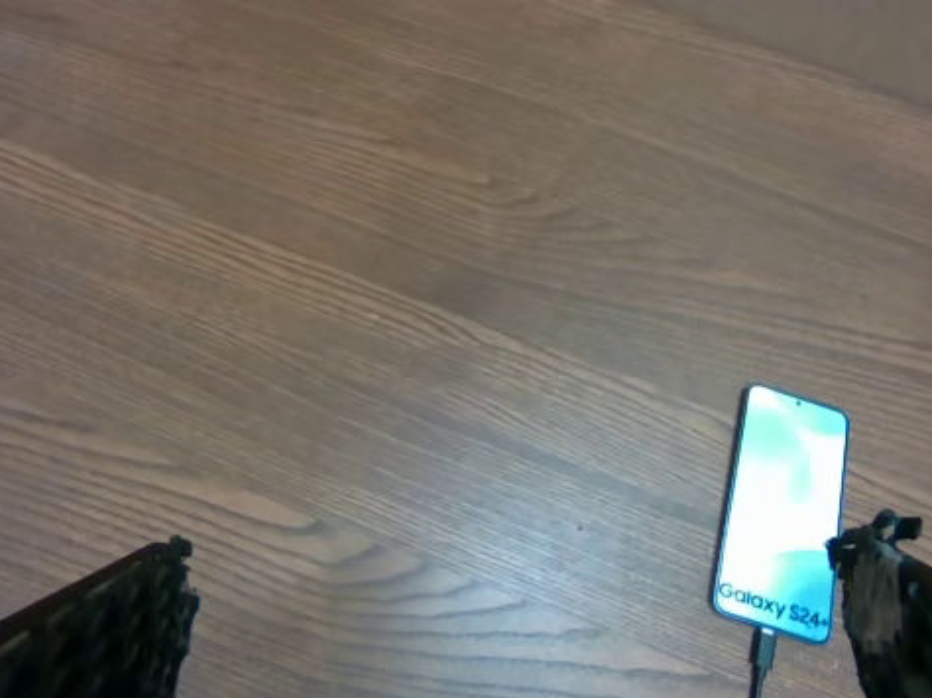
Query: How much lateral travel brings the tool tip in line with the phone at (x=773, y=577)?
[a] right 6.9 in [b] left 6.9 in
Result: [a]
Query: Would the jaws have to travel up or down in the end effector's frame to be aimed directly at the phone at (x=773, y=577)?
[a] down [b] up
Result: [a]
